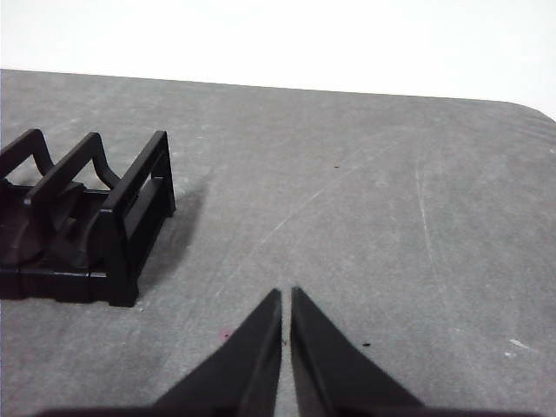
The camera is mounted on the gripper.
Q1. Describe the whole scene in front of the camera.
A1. A black rack with slanted dividers stands at the left on a scuffed grey surface. The rest of the surface is mostly bare, with a few marks, and the background behind it is plain white. Dark gripper fingers reach in from the bottom edge.

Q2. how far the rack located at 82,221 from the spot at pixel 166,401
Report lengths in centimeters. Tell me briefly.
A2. 28.1 centimetres or so.

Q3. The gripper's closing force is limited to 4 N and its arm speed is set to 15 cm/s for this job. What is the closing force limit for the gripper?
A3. 4 N

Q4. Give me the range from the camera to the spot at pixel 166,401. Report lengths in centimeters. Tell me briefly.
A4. 6.7 centimetres.

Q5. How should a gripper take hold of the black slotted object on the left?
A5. Close the jaws gently around one of its upright dividers and lift slowly so it stays level.

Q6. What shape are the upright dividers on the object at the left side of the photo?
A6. They are open frames that slope upward at an angle, with gaps between them.

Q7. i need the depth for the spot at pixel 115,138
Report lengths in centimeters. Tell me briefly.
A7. Maybe 47.8 centimetres.

